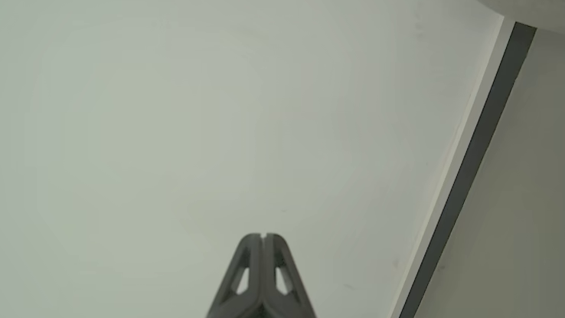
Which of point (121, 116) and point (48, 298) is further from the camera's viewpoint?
point (48, 298)

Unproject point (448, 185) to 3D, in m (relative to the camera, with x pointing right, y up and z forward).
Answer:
(0.331, -0.054, 0.765)

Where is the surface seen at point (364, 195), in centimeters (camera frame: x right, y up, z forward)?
(16.4, -7.4, 76.8)

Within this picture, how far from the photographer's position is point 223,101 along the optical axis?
66.6 cm

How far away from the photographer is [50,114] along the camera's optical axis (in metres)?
0.649

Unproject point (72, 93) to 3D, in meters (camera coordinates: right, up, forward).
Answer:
(-0.353, 0.111, 0.639)

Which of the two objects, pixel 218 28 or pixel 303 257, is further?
pixel 303 257

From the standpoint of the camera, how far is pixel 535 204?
61.8 centimetres

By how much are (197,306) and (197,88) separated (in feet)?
1.661

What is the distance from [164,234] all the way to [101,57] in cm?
35.1

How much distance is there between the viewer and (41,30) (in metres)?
0.598

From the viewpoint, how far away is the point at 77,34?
1.985 ft

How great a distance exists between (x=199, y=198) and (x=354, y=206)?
31.5 centimetres

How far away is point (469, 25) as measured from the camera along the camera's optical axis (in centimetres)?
65.9

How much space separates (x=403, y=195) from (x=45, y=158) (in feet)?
2.277

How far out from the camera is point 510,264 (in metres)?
0.647

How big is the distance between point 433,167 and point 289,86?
0.330 metres

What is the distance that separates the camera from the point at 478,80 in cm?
69.5

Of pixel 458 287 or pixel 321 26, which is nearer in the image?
pixel 321 26

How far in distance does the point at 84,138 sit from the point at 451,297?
2.644ft

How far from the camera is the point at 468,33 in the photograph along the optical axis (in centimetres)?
66.3
